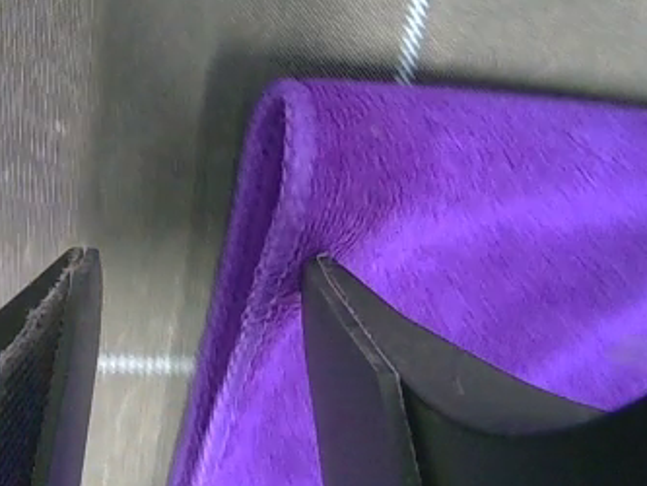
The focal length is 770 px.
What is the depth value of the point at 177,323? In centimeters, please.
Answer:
Maybe 16.9 cm.
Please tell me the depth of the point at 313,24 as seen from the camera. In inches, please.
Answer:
About 5.9 in.
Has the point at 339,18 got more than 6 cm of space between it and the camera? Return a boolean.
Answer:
true
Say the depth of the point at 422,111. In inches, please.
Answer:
Depth: 6.1 in.
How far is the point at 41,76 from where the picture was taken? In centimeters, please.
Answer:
Estimated at 13.9 cm.
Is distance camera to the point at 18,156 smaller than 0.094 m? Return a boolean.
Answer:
false
